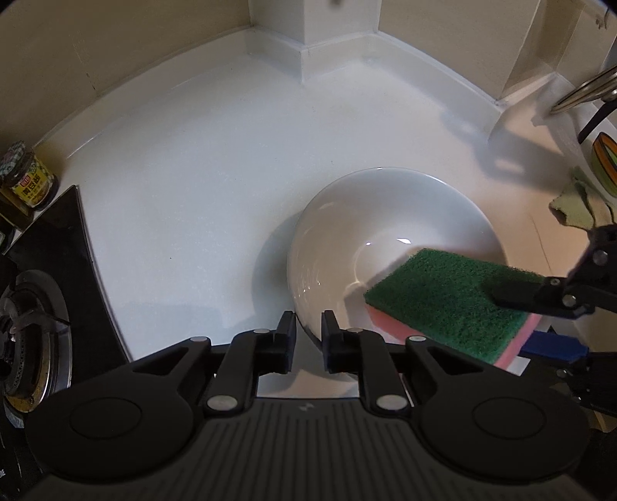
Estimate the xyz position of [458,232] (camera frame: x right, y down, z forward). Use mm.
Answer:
(106, -15, 186)

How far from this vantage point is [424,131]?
32.8 cm

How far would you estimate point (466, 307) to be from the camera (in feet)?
0.459

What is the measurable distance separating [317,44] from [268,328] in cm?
37.4

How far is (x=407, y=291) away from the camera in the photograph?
0.169 m

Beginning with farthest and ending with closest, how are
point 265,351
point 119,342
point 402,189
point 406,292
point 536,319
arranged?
point 119,342, point 402,189, point 406,292, point 536,319, point 265,351

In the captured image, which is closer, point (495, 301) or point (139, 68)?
point (495, 301)

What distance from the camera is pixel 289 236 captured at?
0.862 ft

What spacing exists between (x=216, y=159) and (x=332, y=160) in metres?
0.130

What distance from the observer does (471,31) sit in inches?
9.48

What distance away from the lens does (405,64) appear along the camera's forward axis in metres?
0.356

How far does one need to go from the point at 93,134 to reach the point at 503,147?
24.39 inches

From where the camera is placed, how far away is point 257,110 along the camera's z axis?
34.0 cm

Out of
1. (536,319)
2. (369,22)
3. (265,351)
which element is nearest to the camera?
(265,351)

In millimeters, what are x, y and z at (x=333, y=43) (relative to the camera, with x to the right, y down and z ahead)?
(35, -305, 338)

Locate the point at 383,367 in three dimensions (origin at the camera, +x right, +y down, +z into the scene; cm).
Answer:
(2.1, 3.2, 7.5)

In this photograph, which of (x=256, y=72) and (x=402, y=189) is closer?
(x=402, y=189)

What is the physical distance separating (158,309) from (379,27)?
19.70 inches

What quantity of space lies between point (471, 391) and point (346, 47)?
0.459 metres

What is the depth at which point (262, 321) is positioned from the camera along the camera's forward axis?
23.0 centimetres

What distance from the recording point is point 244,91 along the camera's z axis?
0.360 meters

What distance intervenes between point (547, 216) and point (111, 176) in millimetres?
568

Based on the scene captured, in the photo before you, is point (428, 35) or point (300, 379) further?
point (428, 35)
